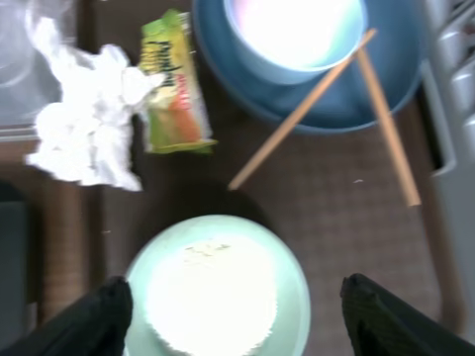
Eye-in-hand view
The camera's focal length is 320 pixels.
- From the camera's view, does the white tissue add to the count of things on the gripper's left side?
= yes
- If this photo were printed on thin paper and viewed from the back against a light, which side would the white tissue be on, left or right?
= right
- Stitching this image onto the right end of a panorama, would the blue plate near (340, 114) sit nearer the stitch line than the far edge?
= no
